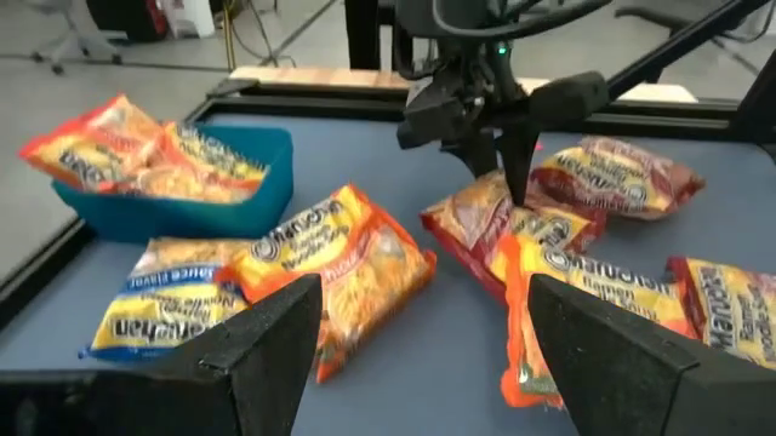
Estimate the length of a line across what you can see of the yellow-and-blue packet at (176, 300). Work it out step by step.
Physical span ≈ 9.3 cm
Edges: (114, 299), (245, 302)
Span in the image = √((245 − 114)² + (302 − 299)²) = 131 px
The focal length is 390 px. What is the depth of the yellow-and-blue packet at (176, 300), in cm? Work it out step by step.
Distance from the camera = focal length × physical span / span in the image = 390 × 9.3 / 131 = 27.7 cm
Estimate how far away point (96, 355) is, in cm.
26.6
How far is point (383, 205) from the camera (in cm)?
41.5
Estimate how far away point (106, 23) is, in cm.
322.8
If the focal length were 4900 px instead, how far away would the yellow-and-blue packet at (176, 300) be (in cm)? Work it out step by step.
Distance from the camera = focal length × physical span / span in the image = 4900 × 9.3 / 131 = 347.9 cm
